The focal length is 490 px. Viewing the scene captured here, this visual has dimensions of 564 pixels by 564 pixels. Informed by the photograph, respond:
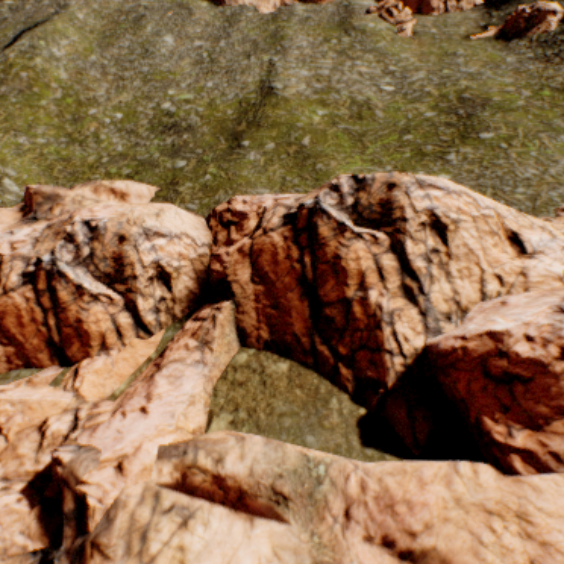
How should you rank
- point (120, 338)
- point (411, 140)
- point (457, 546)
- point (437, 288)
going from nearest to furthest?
1. point (457, 546)
2. point (437, 288)
3. point (120, 338)
4. point (411, 140)

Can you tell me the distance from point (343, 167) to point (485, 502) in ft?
95.5

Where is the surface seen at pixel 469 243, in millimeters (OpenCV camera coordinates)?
(9694, -2145, 26877)

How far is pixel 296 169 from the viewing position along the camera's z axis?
42136 millimetres

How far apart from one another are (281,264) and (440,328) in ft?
28.8

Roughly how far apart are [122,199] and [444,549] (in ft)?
112

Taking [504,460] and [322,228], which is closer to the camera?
[504,460]

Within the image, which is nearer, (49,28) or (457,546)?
(457,546)

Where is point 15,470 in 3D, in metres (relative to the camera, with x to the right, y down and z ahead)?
(-12.65, 8.90, 22.25)

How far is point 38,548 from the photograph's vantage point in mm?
18903

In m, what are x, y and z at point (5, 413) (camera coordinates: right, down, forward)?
(-14.43, 6.79, 24.18)

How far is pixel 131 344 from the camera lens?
2811cm

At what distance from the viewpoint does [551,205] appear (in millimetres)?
33645

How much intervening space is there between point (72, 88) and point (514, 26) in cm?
5293

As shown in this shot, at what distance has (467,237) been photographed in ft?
88.4

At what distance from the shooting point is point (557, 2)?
194ft

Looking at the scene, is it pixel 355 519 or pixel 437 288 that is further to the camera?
pixel 437 288

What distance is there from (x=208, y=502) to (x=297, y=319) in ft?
34.1

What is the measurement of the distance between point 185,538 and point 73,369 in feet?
44.2

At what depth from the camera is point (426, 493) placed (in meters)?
19.0

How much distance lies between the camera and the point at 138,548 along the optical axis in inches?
675

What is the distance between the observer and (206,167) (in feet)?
144

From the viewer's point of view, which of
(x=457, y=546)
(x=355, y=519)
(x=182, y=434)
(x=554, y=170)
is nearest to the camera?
(x=457, y=546)
